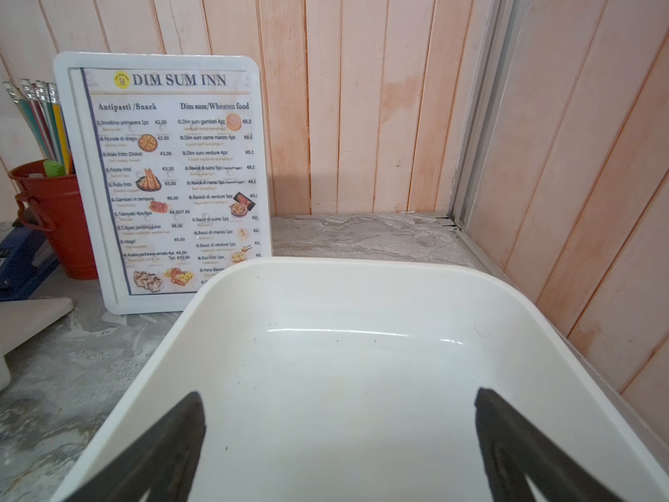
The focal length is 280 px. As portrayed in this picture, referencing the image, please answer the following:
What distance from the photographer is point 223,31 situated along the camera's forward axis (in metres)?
0.397

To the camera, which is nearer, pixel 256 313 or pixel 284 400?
pixel 284 400

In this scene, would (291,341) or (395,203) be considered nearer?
(291,341)

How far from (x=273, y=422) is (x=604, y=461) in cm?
19.1

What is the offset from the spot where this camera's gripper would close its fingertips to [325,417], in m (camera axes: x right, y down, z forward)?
(-0.010, 0.064, 0.111)

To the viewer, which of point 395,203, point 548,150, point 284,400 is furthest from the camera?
point 395,203

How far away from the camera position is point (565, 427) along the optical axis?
0.157 metres

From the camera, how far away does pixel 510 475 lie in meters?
0.080

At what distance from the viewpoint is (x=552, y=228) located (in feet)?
1.101

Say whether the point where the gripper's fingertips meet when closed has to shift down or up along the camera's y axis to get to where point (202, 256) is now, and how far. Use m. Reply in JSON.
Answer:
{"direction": "up", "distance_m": 0.045}

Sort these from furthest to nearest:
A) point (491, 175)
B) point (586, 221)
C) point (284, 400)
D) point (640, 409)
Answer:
point (491, 175)
point (586, 221)
point (640, 409)
point (284, 400)

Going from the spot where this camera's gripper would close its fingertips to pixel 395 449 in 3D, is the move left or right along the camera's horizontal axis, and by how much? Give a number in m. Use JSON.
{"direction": "right", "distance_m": 0.037}

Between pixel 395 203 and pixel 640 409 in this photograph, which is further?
pixel 395 203

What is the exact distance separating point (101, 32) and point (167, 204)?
1.059ft

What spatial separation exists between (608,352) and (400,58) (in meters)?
0.430

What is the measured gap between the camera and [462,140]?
1.549ft

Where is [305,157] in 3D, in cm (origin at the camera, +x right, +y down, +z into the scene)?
(-5.1, -14.9, 48.0)

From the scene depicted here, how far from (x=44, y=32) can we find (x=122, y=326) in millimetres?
415

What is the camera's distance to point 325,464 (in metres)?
0.183

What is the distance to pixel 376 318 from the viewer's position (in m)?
0.248

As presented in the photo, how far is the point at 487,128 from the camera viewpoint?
0.430 meters

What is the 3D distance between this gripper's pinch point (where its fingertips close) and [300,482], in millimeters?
119

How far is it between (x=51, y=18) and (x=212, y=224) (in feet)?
1.299

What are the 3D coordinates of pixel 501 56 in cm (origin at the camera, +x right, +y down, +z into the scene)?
(23.9, -26.0, 39.1)

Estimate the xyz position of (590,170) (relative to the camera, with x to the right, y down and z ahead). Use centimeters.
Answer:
(26.9, -7.9, 28.5)

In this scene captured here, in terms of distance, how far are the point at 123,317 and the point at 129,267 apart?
5.4 centimetres

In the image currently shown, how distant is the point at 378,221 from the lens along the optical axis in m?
0.481
